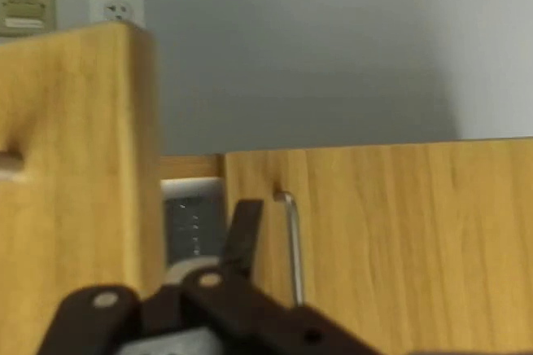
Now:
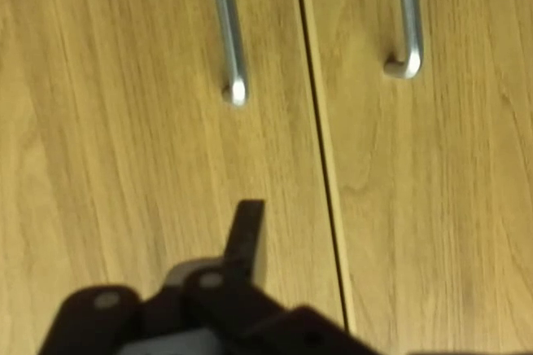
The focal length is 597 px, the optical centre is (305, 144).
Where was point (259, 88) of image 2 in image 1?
out of view
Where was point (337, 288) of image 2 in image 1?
out of view
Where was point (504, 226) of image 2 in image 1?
out of view
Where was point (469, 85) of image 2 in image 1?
out of view
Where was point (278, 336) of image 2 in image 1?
on the gripper
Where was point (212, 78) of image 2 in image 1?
hidden
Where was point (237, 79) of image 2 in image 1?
hidden
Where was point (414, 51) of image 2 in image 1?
hidden
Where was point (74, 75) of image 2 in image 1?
hidden
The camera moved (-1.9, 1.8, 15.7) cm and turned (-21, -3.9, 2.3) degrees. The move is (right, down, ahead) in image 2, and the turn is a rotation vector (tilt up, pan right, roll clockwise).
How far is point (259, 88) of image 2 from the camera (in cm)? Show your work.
In image 1: out of view, so can't triangulate
Depth ≈ 27.5 cm
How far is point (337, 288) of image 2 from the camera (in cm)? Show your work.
In image 1: out of view, so can't triangulate
Depth ≈ 30.5 cm
